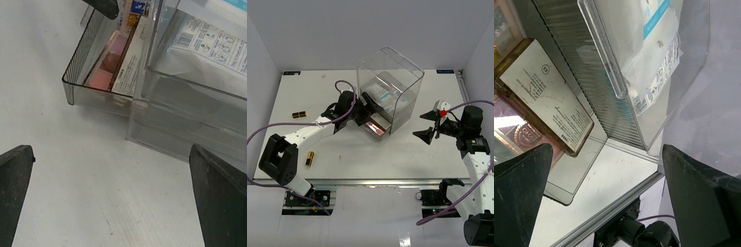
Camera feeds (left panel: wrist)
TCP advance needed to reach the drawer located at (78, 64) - 8 inches
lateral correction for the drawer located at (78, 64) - left
